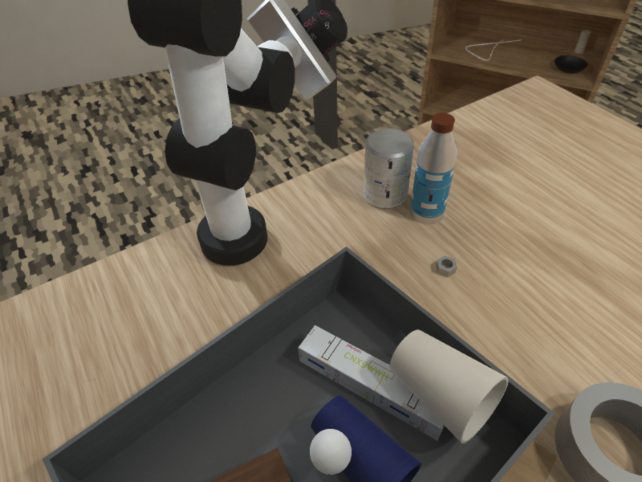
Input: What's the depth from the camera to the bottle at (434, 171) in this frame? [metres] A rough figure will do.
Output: 0.67 metres
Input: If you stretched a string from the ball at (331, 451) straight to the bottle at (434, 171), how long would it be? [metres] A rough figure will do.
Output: 0.41 metres
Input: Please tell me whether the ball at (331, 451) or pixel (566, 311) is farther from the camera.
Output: Pixel (566, 311)
